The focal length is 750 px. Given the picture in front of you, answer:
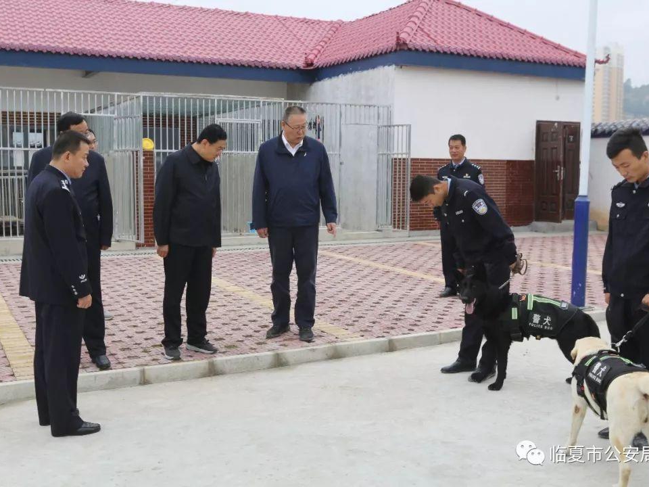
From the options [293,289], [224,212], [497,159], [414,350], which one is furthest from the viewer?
[497,159]

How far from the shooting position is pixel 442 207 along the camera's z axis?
5.94 m

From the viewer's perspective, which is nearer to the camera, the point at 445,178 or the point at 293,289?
the point at 445,178

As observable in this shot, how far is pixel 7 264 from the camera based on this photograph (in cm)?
1251

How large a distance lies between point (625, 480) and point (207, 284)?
12.3 ft

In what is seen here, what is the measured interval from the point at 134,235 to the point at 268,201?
26.5 ft

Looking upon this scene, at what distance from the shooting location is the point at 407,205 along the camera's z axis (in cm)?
1704

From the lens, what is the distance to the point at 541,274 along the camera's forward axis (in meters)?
11.6

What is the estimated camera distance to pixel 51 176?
4527 millimetres

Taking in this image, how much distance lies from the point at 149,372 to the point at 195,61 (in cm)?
1338

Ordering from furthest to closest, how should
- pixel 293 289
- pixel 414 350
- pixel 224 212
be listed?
pixel 224 212
pixel 293 289
pixel 414 350

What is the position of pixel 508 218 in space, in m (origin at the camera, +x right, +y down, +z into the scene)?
(4.51, -0.60, 18.51)

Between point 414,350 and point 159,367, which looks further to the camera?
point 414,350

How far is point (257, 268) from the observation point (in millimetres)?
12138

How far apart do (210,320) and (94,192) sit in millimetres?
2246

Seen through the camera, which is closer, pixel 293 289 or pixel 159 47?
pixel 293 289

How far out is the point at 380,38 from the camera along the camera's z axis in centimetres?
1780

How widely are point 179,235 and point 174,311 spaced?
0.67 m

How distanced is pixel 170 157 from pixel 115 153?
857cm

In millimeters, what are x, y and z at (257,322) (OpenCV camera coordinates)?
(-696, 823, 7884)

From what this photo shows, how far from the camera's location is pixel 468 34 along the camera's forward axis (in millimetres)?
18176

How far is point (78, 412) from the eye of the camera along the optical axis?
4.76 metres

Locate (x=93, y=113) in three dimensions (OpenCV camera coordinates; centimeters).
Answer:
(-422, -236, 1374)
